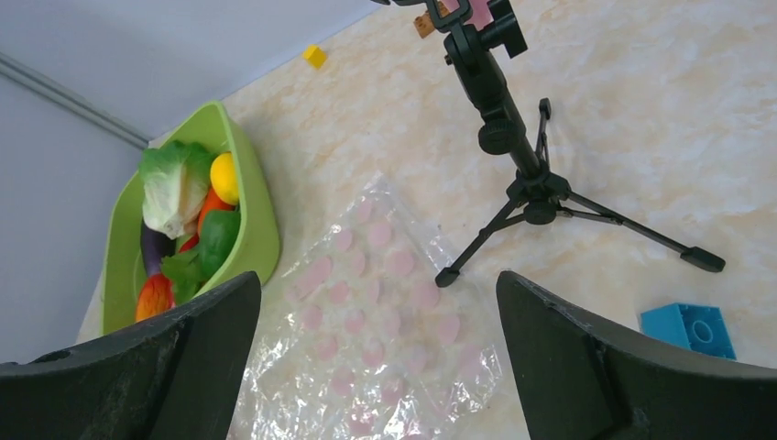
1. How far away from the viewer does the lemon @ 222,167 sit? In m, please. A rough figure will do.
0.54
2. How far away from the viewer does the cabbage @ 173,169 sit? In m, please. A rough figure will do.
0.57
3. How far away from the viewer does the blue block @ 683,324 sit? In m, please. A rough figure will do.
0.23
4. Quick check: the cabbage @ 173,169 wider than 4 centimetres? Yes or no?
Yes
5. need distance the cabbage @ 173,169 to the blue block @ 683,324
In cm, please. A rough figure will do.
61
